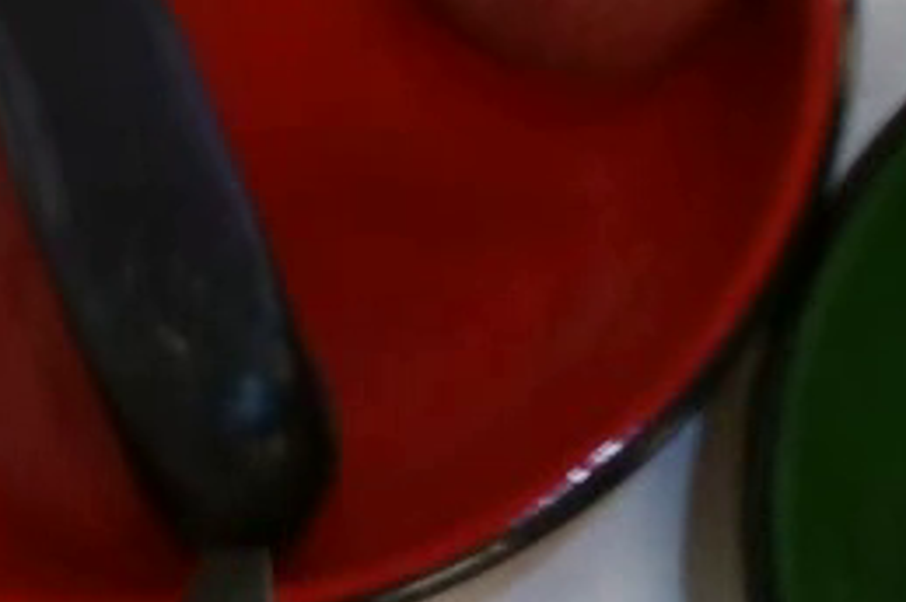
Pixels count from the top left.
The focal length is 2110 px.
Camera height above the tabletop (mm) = 359
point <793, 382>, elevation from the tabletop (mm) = 30
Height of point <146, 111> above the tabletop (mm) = 42
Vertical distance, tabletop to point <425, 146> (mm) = 0
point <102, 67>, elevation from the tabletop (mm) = 42
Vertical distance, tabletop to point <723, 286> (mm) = 32
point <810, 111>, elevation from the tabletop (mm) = 34
